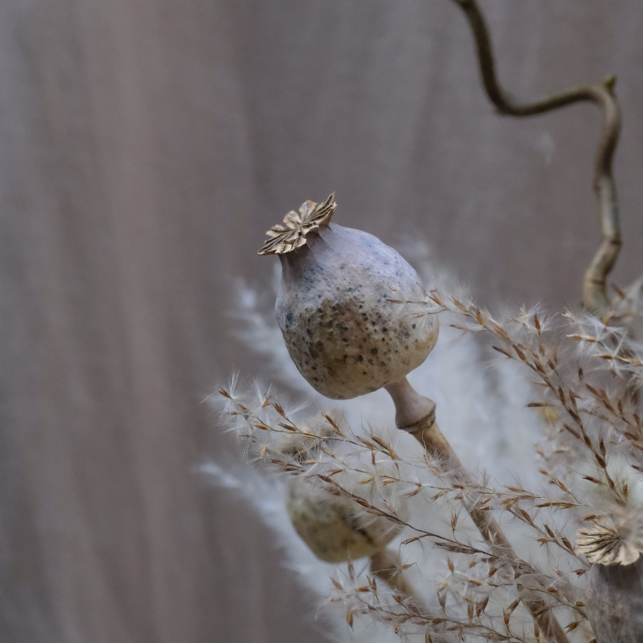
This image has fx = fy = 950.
Tell me the width of the dried poppy seed pod near (348, 304) in the real world.
A) 3.2 cm B) 1.7 cm
A
What's the depth of the dried poppy seed pod near (348, 304) in this frame?
A) 14.8 cm B) 20.8 cm
B
